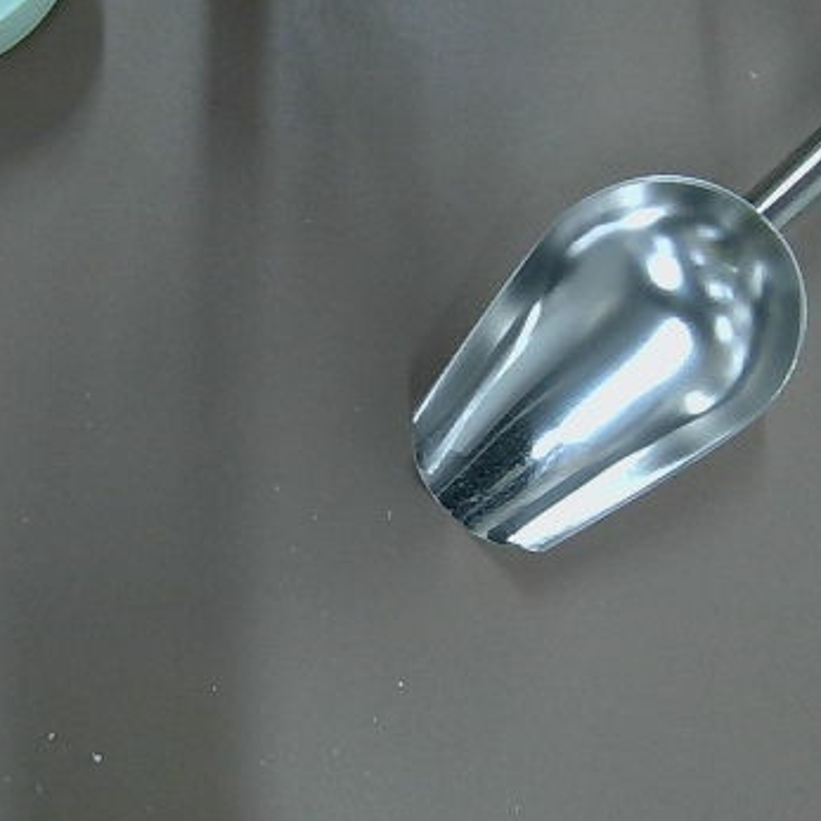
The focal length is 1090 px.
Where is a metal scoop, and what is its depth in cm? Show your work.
Location: (644, 332)
Edge pixels: (649, 177), (781, 385)
Size in the image = √((781 − 649)² + (385 − 177)²) = 246 px
Physical size ≈ 8.6 cm
Depth = focal length × physical size / size in the image = 1090 × 8.6 / 246 = 38.1 cm
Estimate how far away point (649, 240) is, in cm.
39.5
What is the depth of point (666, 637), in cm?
40.7
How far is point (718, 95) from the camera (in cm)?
43.0
